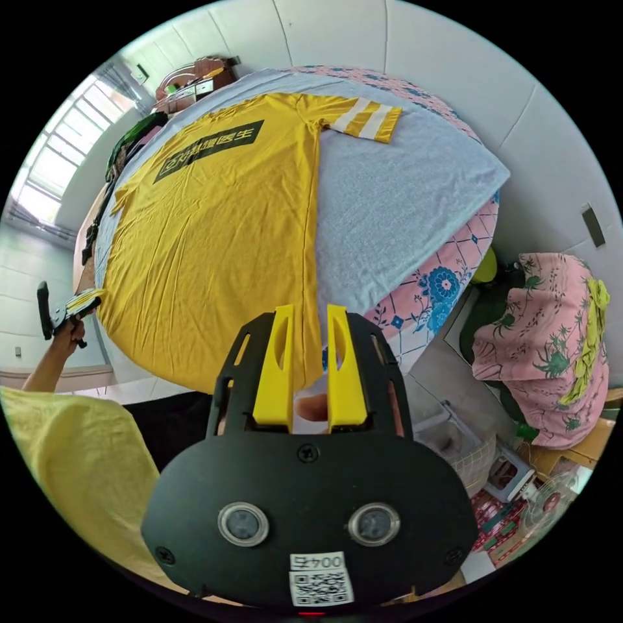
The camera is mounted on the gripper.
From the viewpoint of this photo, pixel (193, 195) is 0.27 m away.
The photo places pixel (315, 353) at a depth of 0.21 m.
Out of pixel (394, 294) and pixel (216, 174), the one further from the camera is pixel (216, 174).
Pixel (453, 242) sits 0.21 m from the camera.
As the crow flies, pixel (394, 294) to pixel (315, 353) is 0.12 m.
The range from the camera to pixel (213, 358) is 0.23 m.
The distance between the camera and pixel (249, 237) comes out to 0.24 m.
